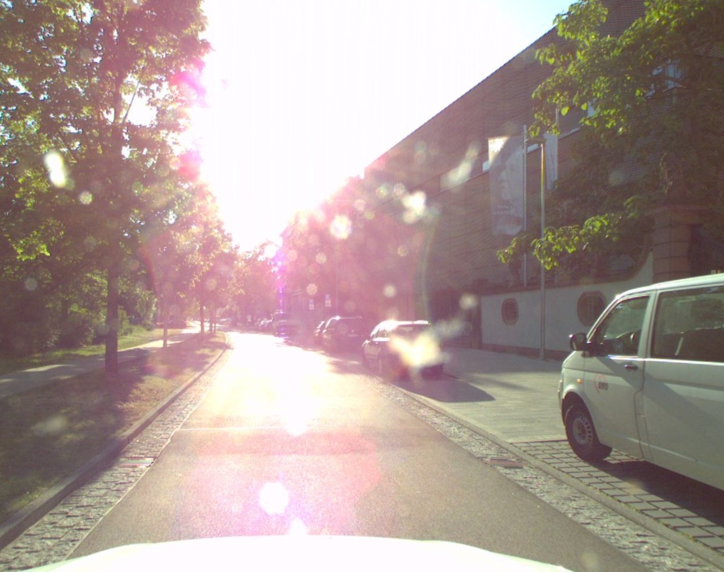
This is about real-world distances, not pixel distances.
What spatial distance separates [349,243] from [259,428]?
53.8 meters

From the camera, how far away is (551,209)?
20698 mm

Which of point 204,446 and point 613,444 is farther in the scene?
point 204,446

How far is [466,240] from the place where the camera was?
36.8 metres

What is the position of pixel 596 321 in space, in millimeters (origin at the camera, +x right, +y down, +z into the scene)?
(2438, 396, 6541)

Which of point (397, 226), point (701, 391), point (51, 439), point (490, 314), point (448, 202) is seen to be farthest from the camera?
point (397, 226)

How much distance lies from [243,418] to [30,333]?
13.4m

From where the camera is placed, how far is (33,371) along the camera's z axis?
44.6ft

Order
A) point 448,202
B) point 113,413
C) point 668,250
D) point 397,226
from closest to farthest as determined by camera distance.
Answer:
point 113,413 < point 668,250 < point 448,202 < point 397,226

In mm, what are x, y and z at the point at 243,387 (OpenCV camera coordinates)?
(-2781, 2288, 12675)

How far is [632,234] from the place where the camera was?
15881 millimetres

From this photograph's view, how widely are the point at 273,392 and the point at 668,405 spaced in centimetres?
813

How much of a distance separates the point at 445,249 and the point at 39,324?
26534mm

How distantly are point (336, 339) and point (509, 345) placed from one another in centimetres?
738

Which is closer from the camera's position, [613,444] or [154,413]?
[613,444]

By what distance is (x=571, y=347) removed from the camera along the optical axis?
21.3ft

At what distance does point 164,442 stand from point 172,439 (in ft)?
0.38

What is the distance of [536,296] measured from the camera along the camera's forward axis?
20.9 m

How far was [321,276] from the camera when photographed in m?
55.8

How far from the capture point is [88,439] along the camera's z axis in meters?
6.67

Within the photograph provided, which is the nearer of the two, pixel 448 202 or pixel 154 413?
pixel 154 413

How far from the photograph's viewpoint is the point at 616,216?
16.1m

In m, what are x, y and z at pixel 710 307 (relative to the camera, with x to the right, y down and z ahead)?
(2.99, 0.21, 5.52)
